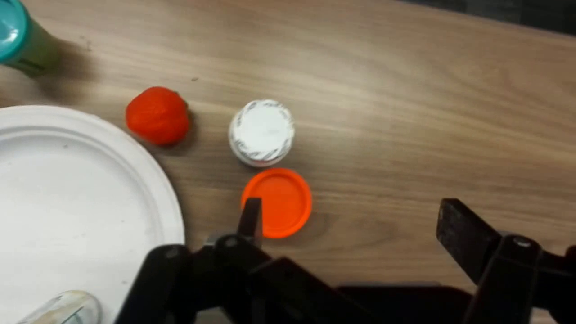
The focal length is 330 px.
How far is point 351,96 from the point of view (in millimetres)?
305

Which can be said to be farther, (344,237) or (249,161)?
(344,237)

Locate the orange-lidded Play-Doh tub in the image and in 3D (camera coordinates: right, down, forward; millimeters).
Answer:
(288, 203), at (-1, 29, 245)

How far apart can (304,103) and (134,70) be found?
149 millimetres

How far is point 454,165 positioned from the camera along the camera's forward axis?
31.8cm

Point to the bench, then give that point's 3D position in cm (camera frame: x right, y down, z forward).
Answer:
(405, 148), at (10.9, -1.5, 31.2)

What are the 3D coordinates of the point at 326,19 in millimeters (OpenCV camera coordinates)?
(33, -133, 302)

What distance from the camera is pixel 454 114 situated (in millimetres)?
318

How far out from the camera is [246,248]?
0.112m

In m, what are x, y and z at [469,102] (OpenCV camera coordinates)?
(0.174, -0.060, 0.320)

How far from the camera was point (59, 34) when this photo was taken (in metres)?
0.272

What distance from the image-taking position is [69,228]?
27.1 cm

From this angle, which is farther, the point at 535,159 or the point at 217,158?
the point at 535,159

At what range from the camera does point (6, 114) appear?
0.249 m

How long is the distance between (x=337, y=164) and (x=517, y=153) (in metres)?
0.183

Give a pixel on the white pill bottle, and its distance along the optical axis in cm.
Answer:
[263,132], 21.0 cm

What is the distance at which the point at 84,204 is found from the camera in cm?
27.3

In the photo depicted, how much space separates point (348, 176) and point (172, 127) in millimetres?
157

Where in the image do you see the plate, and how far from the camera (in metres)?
(167,207), 0.263 metres

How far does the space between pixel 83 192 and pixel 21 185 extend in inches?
1.83

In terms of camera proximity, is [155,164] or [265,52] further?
[265,52]
